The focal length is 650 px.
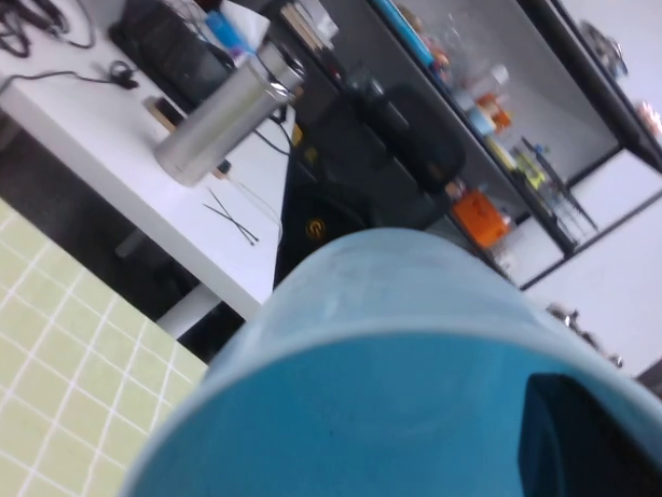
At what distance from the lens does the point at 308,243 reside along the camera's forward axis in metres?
1.94

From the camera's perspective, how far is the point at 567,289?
3023 millimetres

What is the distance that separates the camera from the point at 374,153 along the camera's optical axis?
6.805 ft

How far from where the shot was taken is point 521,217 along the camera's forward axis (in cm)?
274.8

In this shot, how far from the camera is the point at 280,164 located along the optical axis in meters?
1.49

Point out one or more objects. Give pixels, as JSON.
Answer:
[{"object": "cup", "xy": [395, 367]}]

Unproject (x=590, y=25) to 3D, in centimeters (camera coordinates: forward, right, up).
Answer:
(250.0, 97.7, 84.2)

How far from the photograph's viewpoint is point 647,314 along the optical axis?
3.06 metres

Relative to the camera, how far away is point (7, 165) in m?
1.93

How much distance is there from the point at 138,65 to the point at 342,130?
3.267 ft

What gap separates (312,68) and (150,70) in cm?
118.2

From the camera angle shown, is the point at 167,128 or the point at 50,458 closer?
the point at 50,458

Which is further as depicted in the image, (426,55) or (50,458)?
(426,55)

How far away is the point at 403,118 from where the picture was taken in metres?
1.98

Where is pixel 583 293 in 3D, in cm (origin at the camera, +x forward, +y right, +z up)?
(303.0, 116.2, -20.9)

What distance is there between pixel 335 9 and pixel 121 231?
3.572ft

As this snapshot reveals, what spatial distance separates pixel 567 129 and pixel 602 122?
137mm

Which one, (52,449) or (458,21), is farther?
(458,21)
